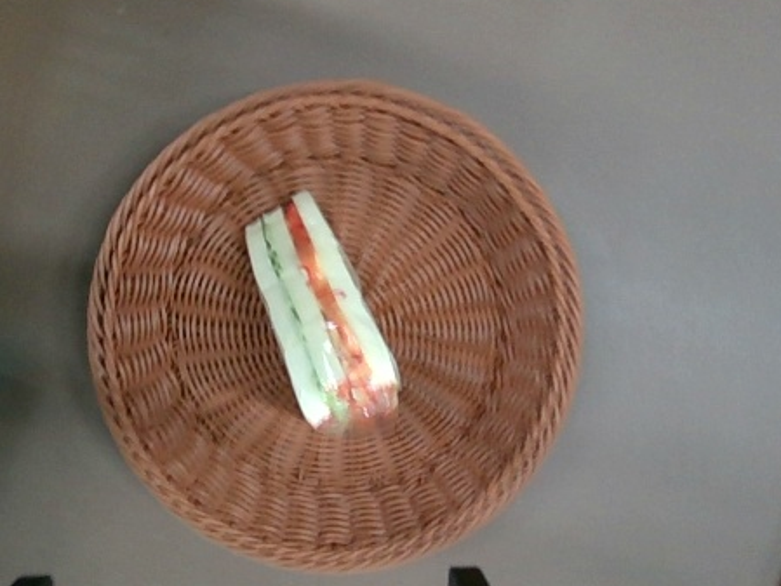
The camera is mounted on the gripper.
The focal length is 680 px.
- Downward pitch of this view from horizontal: 83 degrees
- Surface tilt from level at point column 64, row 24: 0 degrees
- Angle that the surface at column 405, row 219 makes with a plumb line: 84 degrees
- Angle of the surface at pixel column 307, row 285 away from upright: 45 degrees
